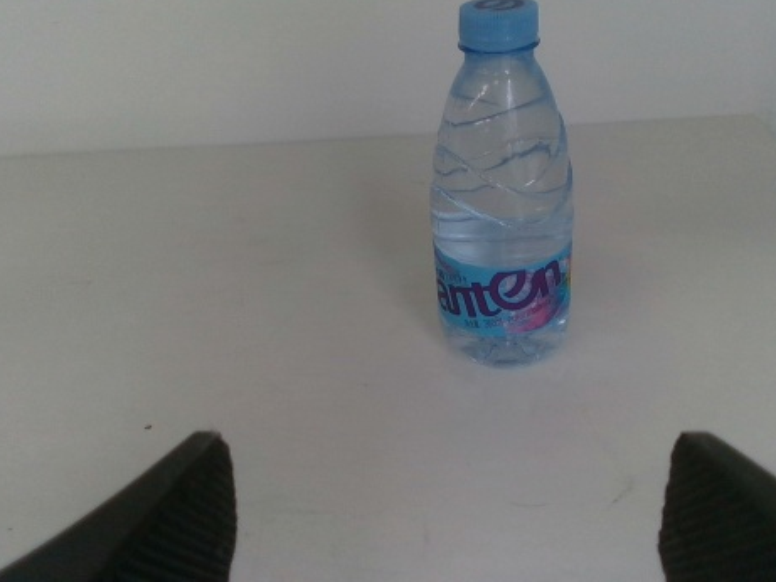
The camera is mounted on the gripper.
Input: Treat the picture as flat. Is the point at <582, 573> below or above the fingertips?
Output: Below.
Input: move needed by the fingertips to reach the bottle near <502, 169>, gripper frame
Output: 3.0 centimeters to the right, then 0.6 centimeters up, then 20.5 centimeters forward.
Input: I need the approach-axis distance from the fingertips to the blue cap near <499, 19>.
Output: 19.8 centimeters.
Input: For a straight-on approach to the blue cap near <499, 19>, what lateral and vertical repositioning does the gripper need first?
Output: 2.6 centimeters to the right, then 6.3 centimeters up.
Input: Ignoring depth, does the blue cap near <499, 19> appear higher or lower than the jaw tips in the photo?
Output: Higher.
